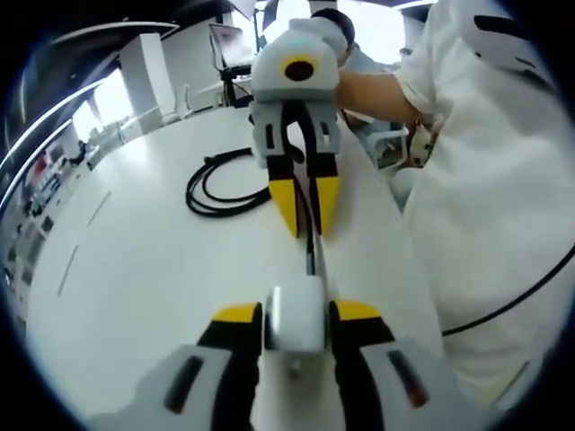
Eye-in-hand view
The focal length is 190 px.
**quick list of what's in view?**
Grippers, black cable, white block-like item, tabletop, people, monitor

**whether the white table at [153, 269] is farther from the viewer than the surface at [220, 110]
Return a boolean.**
False

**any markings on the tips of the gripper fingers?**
Yes, the black fingers have solid yellow tips.

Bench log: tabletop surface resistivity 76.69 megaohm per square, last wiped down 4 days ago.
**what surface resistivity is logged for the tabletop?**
It's logged at 76.69 megaohm per square.

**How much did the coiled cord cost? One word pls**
Unknown

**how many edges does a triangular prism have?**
A triangular prism has nine edges.

